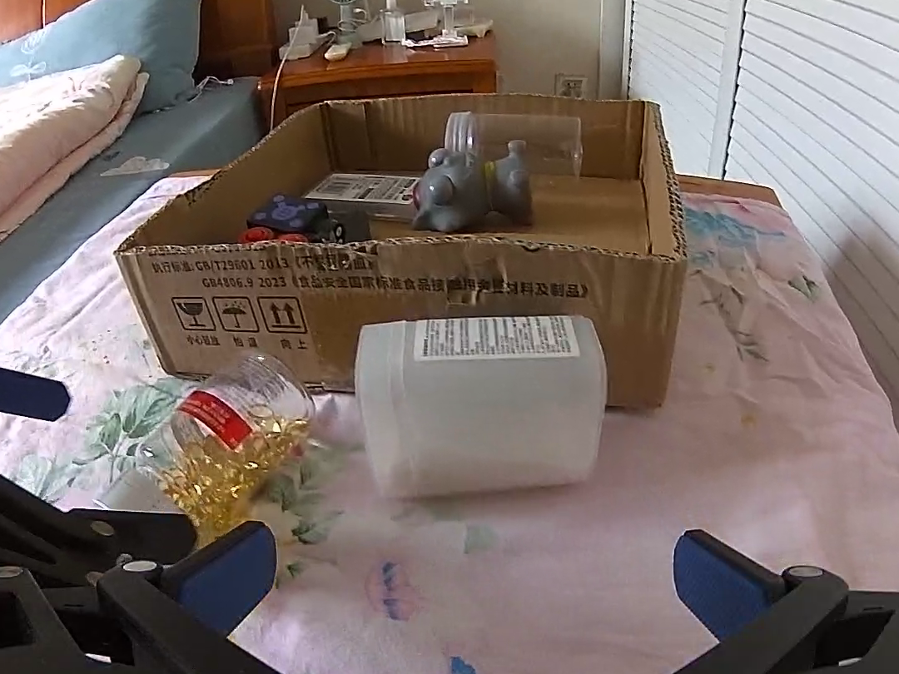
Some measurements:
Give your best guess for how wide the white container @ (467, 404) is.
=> 3.2 inches
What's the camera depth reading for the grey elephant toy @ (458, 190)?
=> 13.6 inches
